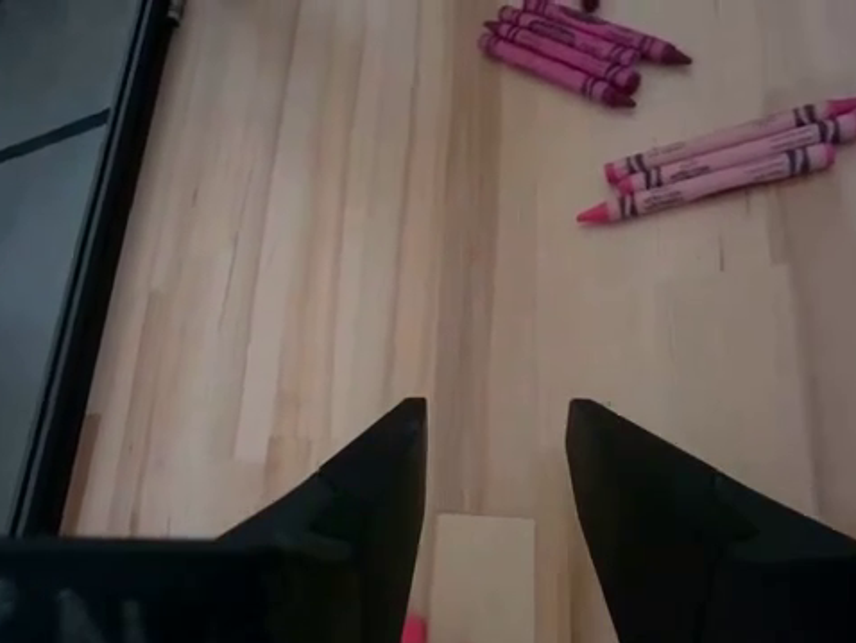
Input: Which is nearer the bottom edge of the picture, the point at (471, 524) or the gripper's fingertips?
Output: The point at (471, 524).
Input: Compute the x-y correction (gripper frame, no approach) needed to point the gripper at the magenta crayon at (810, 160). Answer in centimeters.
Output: 11.8 cm right, 4.2 cm up.
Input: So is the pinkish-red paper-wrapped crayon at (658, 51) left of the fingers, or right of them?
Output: Right.
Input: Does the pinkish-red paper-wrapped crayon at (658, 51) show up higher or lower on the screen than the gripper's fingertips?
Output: Higher.
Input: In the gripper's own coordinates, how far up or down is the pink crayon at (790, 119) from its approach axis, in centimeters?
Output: 5.5 cm up.
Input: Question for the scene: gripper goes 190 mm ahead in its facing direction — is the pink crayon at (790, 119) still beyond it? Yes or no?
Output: No.
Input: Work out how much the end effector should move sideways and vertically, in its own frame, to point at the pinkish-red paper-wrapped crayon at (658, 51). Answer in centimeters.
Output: 7.8 cm right, 8.2 cm up.
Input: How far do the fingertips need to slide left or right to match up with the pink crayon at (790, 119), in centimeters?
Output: 11.4 cm right.
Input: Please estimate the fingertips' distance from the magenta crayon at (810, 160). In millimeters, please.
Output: Roughly 171 mm.
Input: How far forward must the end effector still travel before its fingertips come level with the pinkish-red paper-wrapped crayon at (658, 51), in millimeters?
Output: Roughly 173 mm.
